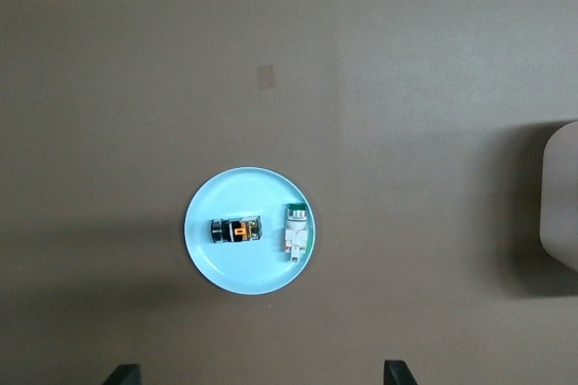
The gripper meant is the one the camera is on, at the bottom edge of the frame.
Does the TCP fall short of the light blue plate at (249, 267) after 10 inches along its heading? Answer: yes
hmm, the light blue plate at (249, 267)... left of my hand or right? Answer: left
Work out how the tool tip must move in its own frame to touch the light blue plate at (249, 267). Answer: 2.1 inches left / 2.0 inches down / 17.2 inches forward
